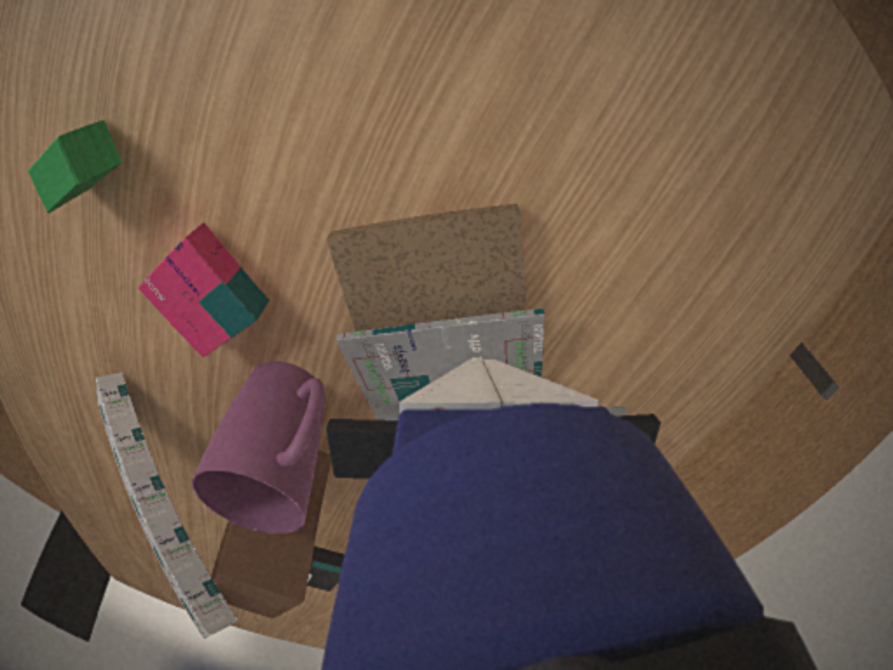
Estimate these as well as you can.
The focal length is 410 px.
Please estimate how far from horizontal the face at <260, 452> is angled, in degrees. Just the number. 88
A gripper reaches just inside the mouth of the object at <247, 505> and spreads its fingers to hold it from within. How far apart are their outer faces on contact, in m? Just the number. 0.081
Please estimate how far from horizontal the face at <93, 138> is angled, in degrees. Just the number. 90
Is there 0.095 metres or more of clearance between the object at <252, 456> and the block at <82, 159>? yep
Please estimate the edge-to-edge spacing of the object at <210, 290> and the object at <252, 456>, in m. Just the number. 0.037
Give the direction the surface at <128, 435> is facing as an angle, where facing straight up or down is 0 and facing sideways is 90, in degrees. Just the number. 90
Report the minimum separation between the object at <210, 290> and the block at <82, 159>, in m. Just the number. 0.076
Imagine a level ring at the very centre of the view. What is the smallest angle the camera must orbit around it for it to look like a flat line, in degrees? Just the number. 53
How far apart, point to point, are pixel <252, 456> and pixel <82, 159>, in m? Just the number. 0.221
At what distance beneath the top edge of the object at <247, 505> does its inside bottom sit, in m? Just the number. 0.106
